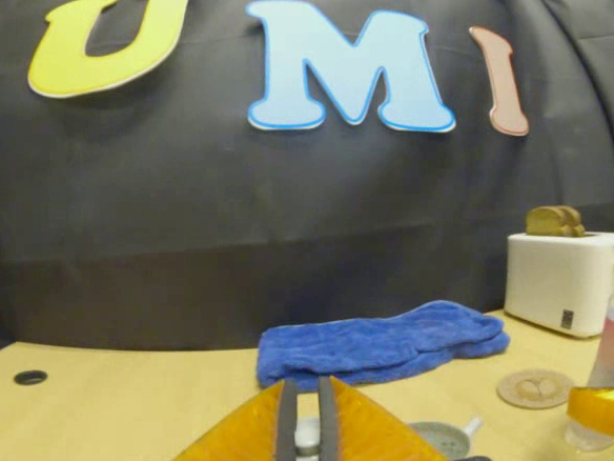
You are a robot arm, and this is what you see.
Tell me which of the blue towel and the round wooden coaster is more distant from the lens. The blue towel.
